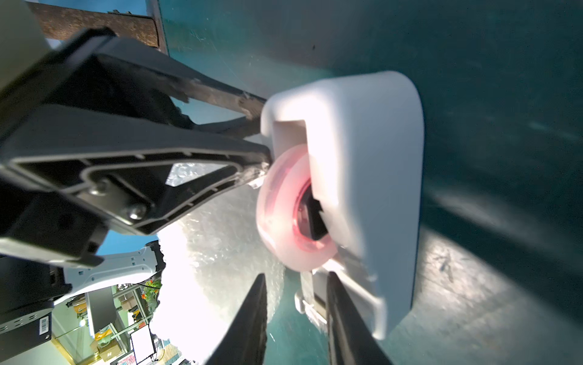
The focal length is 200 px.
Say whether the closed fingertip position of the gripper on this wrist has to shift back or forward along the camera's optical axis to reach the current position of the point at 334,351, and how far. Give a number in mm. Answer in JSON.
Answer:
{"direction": "back", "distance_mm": 18}

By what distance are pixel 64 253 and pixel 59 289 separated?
0.40 m

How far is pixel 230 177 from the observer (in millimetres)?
97

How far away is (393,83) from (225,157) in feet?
0.24

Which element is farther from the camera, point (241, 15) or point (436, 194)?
point (241, 15)

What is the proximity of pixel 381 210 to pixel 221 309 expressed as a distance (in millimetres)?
127

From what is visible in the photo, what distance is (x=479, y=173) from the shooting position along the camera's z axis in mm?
77

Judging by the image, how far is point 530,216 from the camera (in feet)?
0.23

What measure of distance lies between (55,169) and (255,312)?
87 millimetres

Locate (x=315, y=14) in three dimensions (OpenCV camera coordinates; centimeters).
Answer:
(1.5, -8.9, 12.0)

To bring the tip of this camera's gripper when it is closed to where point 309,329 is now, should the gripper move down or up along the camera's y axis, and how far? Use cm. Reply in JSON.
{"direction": "down", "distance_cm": 8.8}

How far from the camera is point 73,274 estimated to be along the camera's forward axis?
357 mm

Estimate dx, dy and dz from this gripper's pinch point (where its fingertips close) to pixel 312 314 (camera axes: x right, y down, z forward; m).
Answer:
(0.011, 0.017, 0.012)

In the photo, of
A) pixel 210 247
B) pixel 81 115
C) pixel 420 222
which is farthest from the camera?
pixel 210 247

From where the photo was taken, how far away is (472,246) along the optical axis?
0.08 meters

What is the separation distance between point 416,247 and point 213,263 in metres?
0.12

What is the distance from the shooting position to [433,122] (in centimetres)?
8.5

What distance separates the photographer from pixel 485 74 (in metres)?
0.07

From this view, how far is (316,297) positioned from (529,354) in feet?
0.27

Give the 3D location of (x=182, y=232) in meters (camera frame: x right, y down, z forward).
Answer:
(-0.073, 0.035, 0.139)

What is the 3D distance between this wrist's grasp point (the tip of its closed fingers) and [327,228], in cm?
3.6

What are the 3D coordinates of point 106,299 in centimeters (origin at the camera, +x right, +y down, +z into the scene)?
(-75.8, 47.1, 83.9)

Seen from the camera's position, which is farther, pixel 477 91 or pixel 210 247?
pixel 210 247

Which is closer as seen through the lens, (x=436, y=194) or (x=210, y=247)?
(x=436, y=194)

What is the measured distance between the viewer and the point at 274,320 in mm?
266

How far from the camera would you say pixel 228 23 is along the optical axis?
202mm

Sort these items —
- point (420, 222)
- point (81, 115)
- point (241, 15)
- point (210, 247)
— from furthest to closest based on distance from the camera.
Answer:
point (241, 15) > point (210, 247) > point (420, 222) > point (81, 115)
